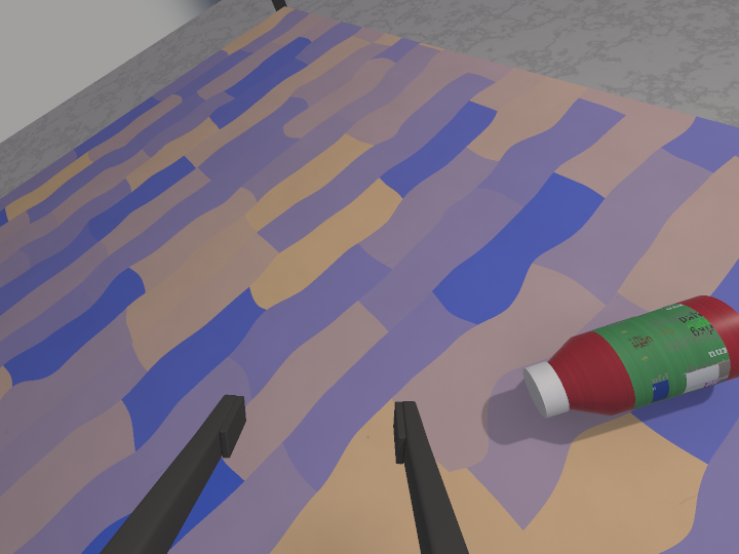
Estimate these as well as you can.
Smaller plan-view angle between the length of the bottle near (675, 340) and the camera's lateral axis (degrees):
13
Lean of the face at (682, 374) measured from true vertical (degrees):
42
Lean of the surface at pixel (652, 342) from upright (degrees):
88
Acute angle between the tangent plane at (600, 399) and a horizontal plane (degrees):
58
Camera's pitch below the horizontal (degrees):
54
